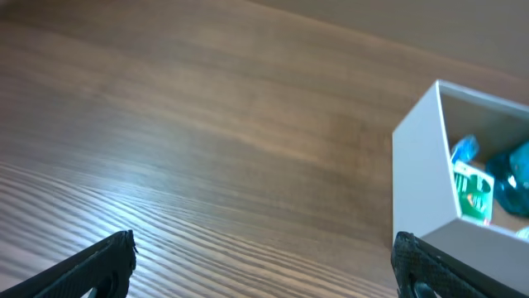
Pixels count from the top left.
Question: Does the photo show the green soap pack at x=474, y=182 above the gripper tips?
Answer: yes

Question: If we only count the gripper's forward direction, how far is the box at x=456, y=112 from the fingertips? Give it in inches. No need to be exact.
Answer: 10 inches

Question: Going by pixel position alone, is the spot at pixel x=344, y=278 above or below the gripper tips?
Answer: below

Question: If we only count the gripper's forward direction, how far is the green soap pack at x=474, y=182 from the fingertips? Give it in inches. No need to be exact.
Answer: 8 inches

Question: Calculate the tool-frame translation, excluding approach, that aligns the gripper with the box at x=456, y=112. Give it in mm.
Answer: right by 246 millimeters, then down by 35 millimeters

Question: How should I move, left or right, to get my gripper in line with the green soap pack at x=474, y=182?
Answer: right

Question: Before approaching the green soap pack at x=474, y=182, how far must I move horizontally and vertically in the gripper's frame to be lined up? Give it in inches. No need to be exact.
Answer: right by 10 inches, then down by 4 inches

